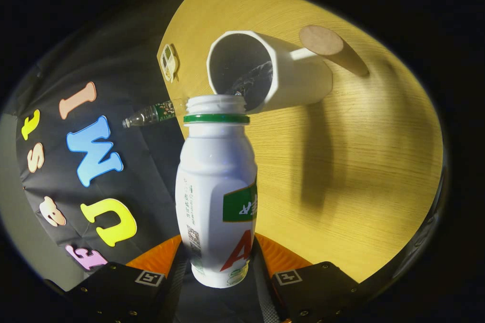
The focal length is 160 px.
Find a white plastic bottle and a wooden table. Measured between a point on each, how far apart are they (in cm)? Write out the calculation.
White plastic bottle: at (215, 188), depth: about 8.2 cm
Wooden table: at (355, 179), depth: about 16.4 cm
Offset across the image: about 19.7 cm
Depth offset = 16.4 - 8.2 = 8.2 cm
Total distance = sqrt(offset across the image^2 + depth offset^2) = sqrt(19.7^2 + 8.2^2) = 21.3 cm
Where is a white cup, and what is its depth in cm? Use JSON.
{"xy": [277, 73], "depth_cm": 8.0}
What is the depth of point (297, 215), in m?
0.30
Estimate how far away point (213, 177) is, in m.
0.08
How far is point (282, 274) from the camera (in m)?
0.07
